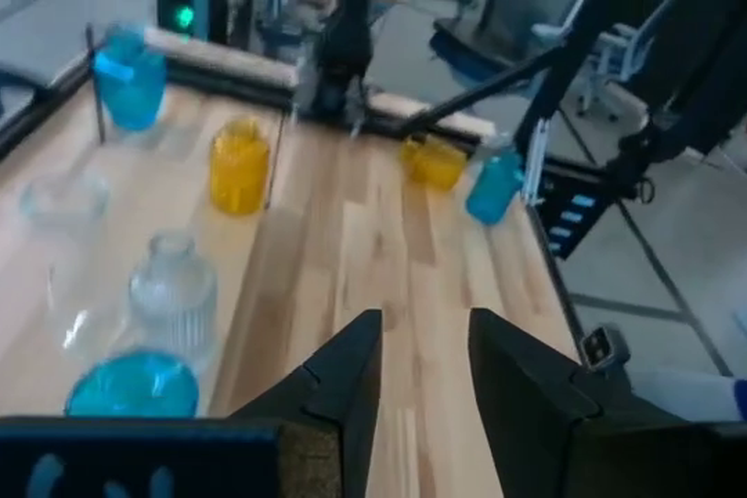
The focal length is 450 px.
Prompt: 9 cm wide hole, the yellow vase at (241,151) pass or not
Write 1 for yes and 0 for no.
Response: 1

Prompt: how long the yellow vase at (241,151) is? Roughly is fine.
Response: approximately 10 cm

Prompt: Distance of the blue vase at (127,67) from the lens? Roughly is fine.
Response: approximately 57 cm

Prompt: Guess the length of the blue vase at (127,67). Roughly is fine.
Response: approximately 12 cm

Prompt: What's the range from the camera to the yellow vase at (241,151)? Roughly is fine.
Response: approximately 46 cm

